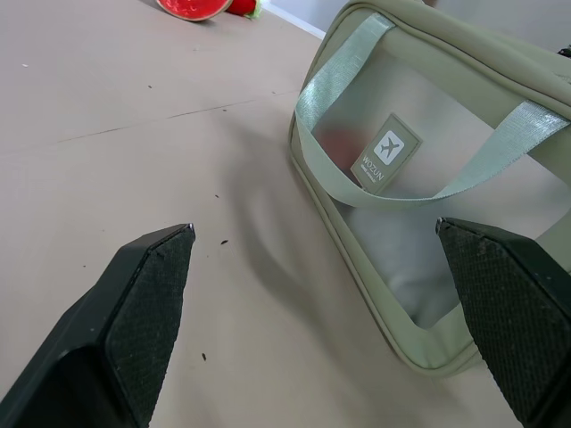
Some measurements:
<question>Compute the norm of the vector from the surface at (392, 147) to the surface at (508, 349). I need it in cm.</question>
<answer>approx 17.4 centimeters</answer>
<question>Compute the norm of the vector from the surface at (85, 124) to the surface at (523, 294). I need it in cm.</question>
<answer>approx 29.5 centimeters</answer>
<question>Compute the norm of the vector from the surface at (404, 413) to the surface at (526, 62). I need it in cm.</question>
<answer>approx 18.0 centimeters</answer>
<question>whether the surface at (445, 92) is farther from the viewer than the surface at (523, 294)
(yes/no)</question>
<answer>yes</answer>
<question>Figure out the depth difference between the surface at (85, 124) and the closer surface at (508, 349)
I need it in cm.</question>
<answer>It's 19.5 centimeters farther away.</answer>
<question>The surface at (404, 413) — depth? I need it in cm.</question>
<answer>Somewhere near 17.9 centimeters.</answer>
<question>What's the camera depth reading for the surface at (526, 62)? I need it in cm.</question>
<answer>Maybe 15.7 centimeters.</answer>
